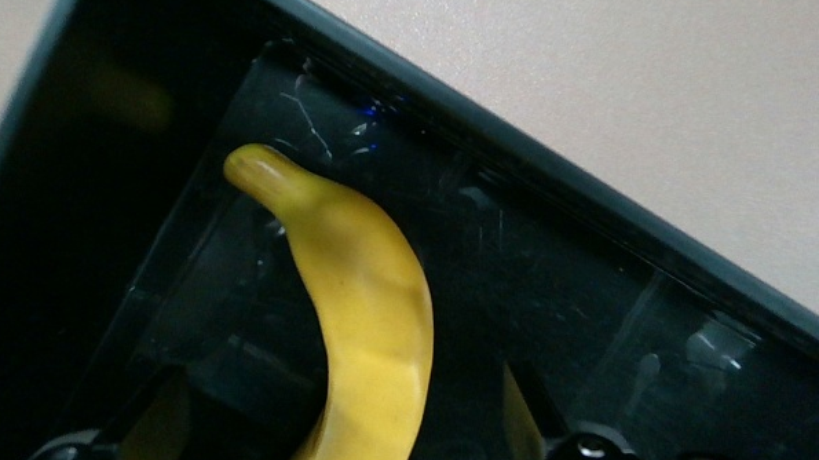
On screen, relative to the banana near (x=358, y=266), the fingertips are lower.
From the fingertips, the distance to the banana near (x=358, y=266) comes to 0.033 m.
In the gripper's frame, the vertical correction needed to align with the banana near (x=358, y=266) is 0.032 m up.
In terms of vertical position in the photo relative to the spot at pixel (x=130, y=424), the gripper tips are further up.
